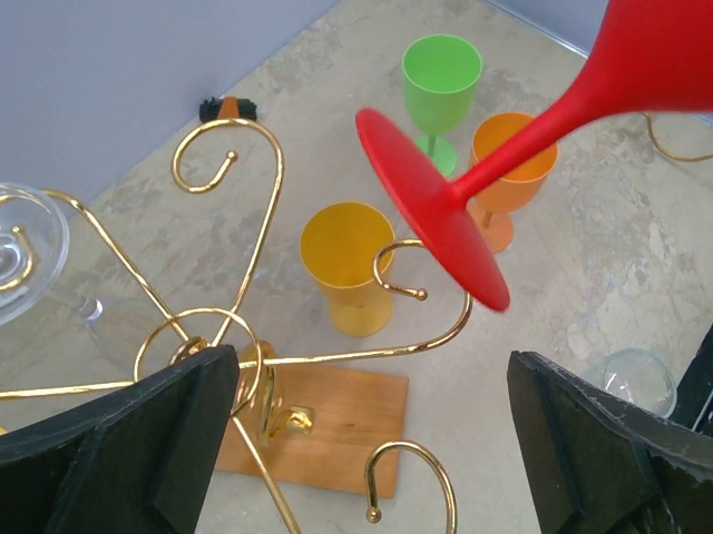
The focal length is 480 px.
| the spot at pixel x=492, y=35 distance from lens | 73.2 cm |
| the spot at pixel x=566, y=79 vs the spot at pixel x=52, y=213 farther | The spot at pixel x=566, y=79 |
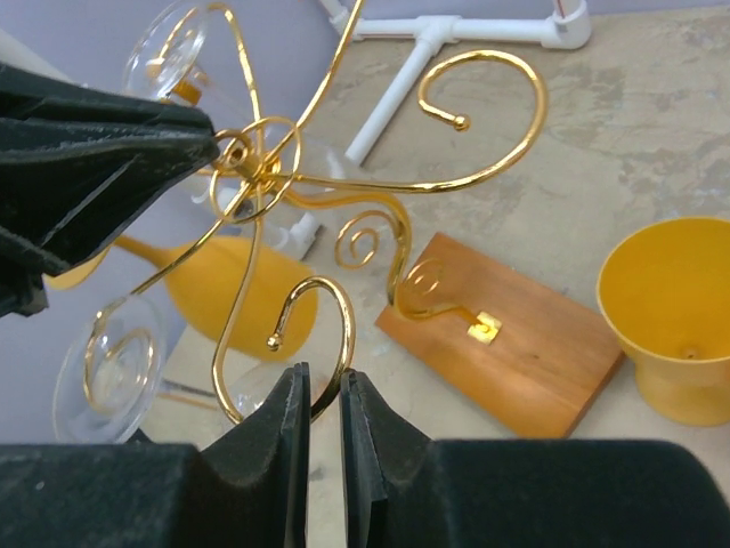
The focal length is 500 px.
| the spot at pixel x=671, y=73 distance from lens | 50.3 cm |
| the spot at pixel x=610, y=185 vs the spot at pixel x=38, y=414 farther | The spot at pixel x=38, y=414 |
